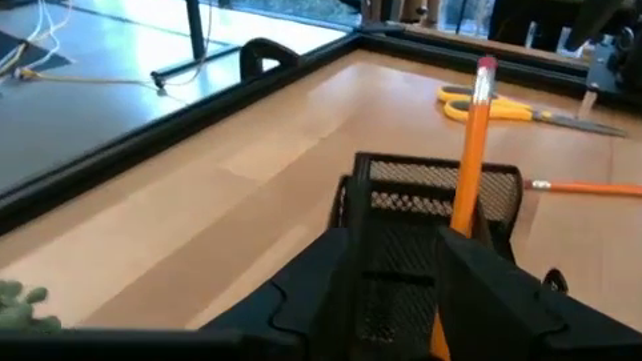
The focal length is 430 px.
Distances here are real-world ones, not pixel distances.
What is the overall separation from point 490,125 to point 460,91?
0.07 m

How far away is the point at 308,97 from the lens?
47.6 cm

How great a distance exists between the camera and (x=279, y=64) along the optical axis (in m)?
0.52

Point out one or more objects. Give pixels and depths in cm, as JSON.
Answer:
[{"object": "orange pencil", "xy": [472, 144], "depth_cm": 16.0}]

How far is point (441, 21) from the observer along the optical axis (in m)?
2.72

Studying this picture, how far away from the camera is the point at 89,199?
0.31m

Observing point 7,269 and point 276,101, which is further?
point 276,101

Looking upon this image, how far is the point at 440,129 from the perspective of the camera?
1.381ft

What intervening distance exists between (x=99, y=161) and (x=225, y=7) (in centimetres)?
381.5

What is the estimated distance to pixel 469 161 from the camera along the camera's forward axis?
0.16 metres

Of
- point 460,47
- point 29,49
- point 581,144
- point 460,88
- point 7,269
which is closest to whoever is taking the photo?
point 7,269

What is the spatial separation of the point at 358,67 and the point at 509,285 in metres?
0.52

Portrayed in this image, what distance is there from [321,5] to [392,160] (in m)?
3.35

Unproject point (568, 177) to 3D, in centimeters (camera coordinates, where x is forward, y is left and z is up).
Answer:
(35.3, -20.9, 0.2)

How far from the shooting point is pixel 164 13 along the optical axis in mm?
3781

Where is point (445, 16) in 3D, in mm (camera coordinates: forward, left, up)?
(2713, -802, 1054)

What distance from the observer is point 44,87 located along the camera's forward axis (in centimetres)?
253.3

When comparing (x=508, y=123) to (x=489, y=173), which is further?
(x=508, y=123)
